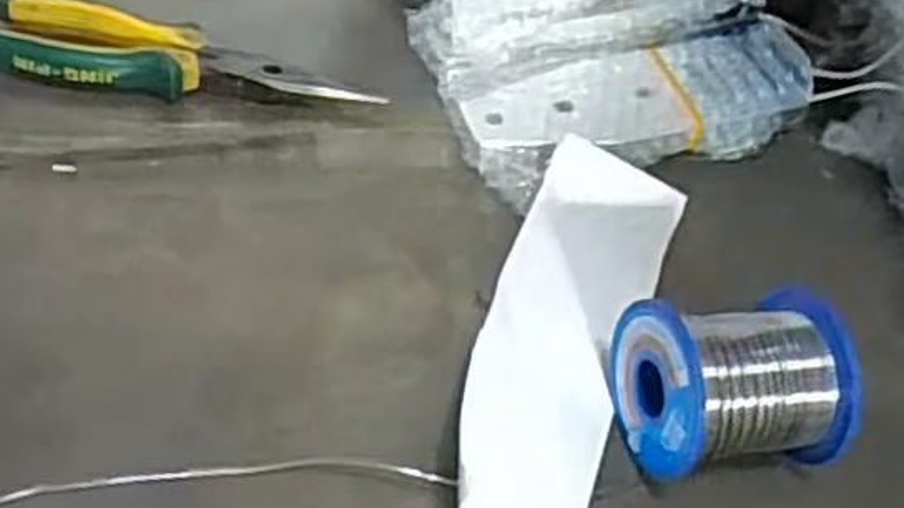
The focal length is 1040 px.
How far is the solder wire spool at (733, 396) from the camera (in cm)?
38.0
